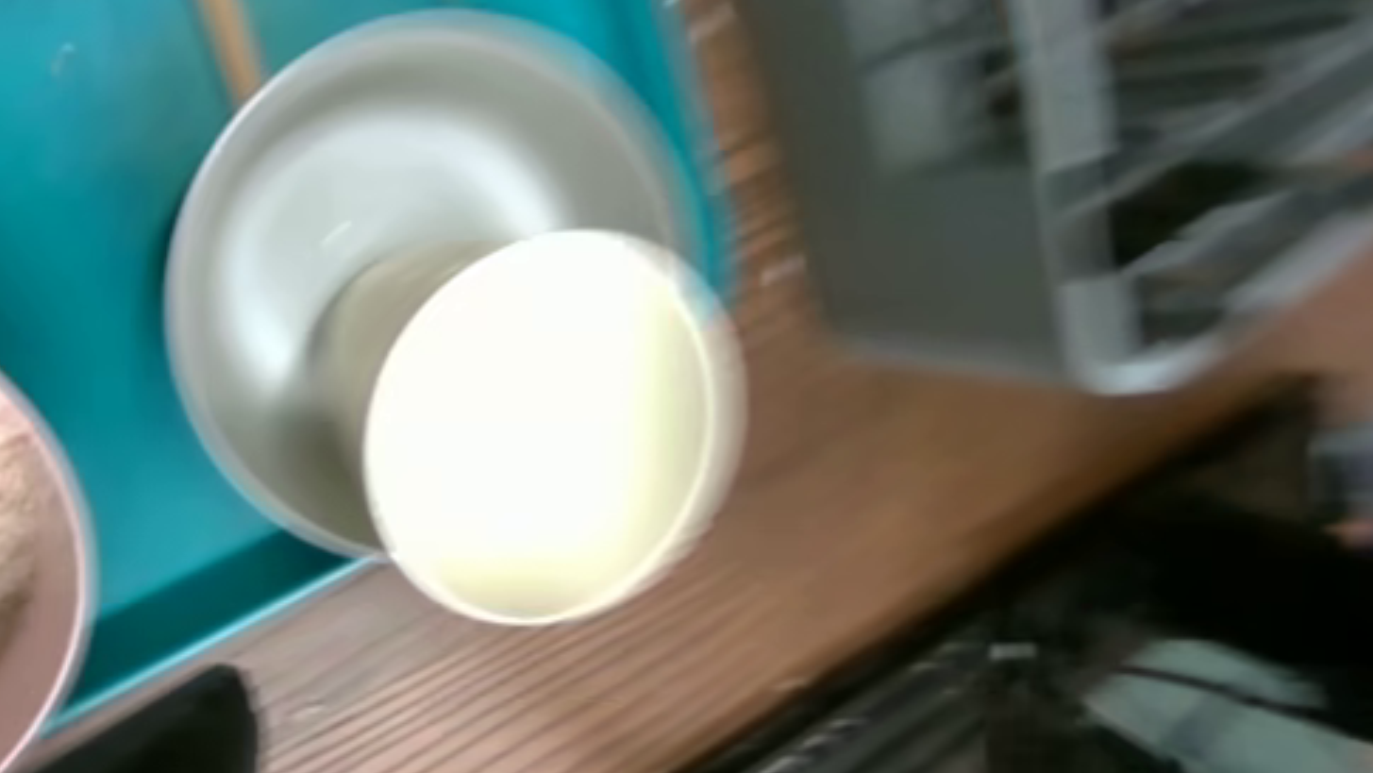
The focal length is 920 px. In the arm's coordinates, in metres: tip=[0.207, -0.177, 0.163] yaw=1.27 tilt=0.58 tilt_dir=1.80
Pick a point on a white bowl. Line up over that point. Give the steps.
White bowl: pixel (287, 219)
Where the gripper would land: (401, 508)
Gap right in the image ~ -0.004 m
Gap up in the image ~ 0.051 m
Image right, in the arm's axes = (cos(yaw), sin(yaw)) = (cos(1.27), sin(1.27)) = (0.296, 0.955)
Image up, in the arm's axes = (-sin(yaw), cos(yaw)) = (-0.955, 0.296)
Move = gap right * image right + gap up * image up = -0.004 * (0.296, 0.955) + 0.051 * (-0.955, 0.296) = (-0.050, 0.011) m
Target = tip + move = (0.207, -0.177) + (-0.050, 0.011) = (0.157, -0.166) m
Length of the move = sqrt((-0.050)**2 + 0.011**2) = 0.051 m
Lined up before moving (within 0.02 m)? 0.051 >= 0.02, so no
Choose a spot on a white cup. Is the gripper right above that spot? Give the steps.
White cup: pixel (553, 417)
Where the gripper would land: (401, 508)
Gap right in the image ~ 0.031 m
Gap up in the image ~ 0.014 m
Image right, in the arm's axes = (cos(yaw), sin(yaw)) = (cos(1.27), sin(1.27)) = (0.296, 0.955)
Image up, in the arm's axes = (-sin(yaw), cos(yaw)) = (-0.955, 0.296)
Move = gap right * image right + gap up * image up = 0.031 * (0.296, 0.955) + 0.014 * (-0.955, 0.296) = (-0.004, 0.034) m
Target = tip + move = (0.207, -0.177) + (-0.004, 0.034) = (0.203, -0.143) m
Length of the move = sqrt((-0.004)**2 + 0.034**2) = 0.034 m
Lined up (within 0.02 m)? 0.034 >= 0.02, so no
